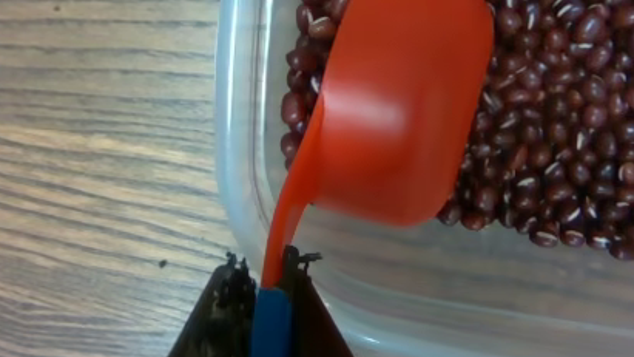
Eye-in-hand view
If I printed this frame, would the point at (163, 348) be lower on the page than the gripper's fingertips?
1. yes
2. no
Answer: 1.
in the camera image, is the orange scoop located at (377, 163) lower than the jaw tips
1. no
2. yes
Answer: 1.
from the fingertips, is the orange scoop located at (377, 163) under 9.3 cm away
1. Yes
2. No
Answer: 1.
